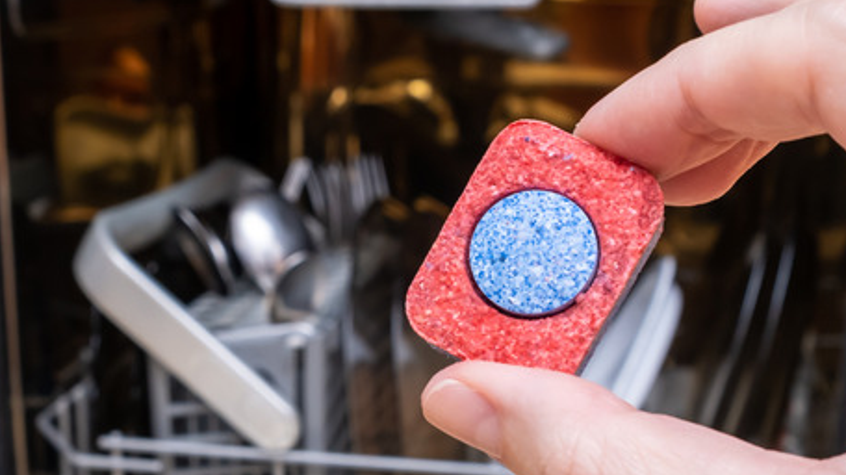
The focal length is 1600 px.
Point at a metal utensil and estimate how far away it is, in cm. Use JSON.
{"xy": [268, 236], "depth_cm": 79.2}
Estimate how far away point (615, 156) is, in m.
0.50
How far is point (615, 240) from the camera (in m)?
0.49
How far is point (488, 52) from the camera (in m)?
0.96
